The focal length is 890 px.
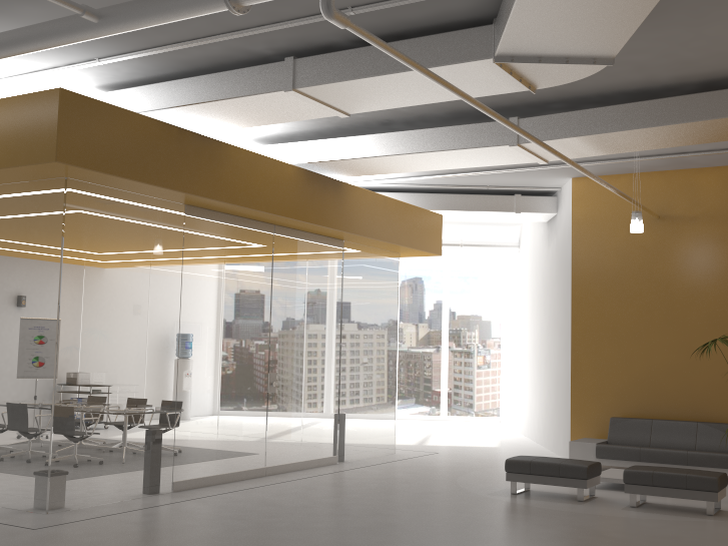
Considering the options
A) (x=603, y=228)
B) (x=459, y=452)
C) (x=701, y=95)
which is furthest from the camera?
(x=459, y=452)

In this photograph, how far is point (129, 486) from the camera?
31.2 feet

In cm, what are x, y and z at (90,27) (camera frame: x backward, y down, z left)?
(-674, -185, 206)

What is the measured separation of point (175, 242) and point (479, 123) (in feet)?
12.3

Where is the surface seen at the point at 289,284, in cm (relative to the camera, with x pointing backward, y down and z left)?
(-1209, 15, 100)

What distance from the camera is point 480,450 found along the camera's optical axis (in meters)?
15.3

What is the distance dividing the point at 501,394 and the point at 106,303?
14.2 meters

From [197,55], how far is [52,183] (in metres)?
1.94

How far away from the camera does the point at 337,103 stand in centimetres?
894

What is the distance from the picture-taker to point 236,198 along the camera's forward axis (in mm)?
10376

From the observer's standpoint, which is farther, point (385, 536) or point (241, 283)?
point (241, 283)

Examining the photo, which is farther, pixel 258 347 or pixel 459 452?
pixel 459 452

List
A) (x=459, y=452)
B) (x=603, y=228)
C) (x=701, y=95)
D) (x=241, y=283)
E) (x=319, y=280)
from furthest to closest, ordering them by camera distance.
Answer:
(x=459, y=452)
(x=603, y=228)
(x=319, y=280)
(x=241, y=283)
(x=701, y=95)

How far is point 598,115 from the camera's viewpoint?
9.55 metres

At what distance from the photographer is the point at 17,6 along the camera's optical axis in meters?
7.68

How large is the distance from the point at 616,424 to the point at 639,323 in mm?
1585

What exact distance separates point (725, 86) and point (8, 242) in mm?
7642

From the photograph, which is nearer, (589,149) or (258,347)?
(589,149)

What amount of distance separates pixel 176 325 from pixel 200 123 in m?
2.29

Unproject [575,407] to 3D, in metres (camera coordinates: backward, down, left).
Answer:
(-13.82, 2.10, -3.31)

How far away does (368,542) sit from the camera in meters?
7.62

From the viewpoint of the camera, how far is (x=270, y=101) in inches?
352

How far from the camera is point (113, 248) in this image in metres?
9.40
